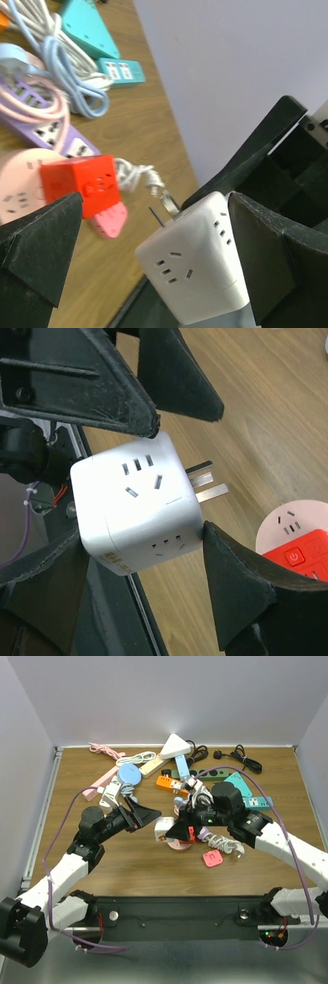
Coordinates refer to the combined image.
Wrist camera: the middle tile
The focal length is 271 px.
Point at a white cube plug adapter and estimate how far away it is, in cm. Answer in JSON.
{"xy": [138, 512], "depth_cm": 12.4}
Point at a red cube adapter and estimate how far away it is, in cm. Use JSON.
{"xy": [308, 557], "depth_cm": 21.3}
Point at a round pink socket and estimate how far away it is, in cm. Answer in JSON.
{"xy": [305, 522], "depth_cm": 27.3}
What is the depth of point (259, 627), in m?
0.065
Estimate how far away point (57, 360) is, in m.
0.128
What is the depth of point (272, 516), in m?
0.298
